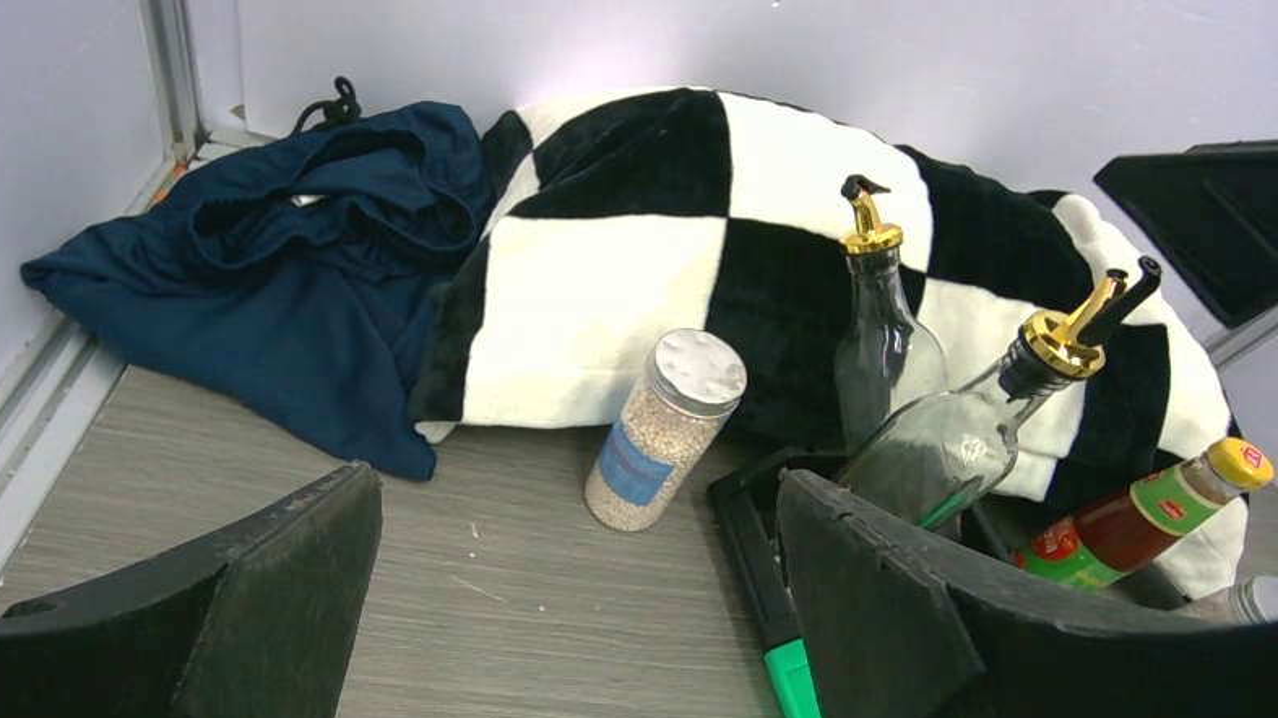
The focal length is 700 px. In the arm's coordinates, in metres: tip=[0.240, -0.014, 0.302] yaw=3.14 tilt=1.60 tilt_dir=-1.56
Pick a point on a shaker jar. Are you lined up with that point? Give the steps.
Shaker jar: at (687, 390)
Where the gripper would land if lowered straight down: below the image
Offset right in the image: about 0.100 m
Offset up in the image: about 0.172 m
Image right, in the arm's axes = (cos(yaw), sin(yaw)) = (cos(3.14), sin(3.14)) = (-1.000, 0.002)
Image up, in the arm's axes = (-sin(yaw), cos(yaw)) = (-0.002, -1.000)
Move = offset right * image right + offset up * image up = 0.100 * (-1.000, 0.002) + 0.172 * (-0.002, -1.000) = (-0.100, -0.172) m
Goal = tip + move = (0.240, -0.014) + (-0.100, -0.172) = (0.140, -0.186) m
Distance to move = sqrt((-0.100)^2 + (-0.172)^2) = 0.199 m
Lined up (within 0.02 m)? 0.199 >= 0.02, so no
